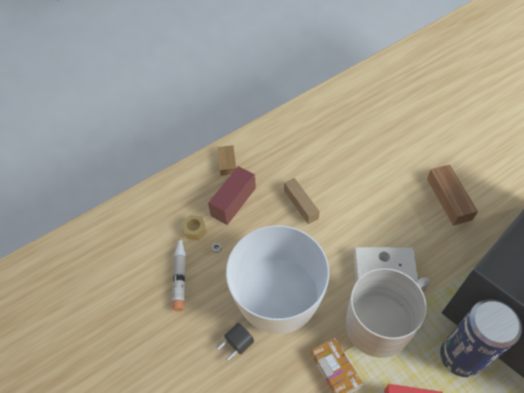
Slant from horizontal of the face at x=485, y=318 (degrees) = 0
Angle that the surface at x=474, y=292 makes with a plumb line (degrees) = 0
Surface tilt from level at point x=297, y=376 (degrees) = 0
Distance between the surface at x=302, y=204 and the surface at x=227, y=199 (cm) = 11.2
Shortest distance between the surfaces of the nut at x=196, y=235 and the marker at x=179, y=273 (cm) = 0.7
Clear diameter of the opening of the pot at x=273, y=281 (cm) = 12.6
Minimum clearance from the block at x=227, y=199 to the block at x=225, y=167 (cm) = 1.3
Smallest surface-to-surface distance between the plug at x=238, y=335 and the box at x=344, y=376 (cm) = 7.4
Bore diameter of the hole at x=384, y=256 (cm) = 1.6
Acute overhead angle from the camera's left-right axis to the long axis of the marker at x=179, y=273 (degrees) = 87
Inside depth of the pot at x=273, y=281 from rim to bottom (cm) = 7.8
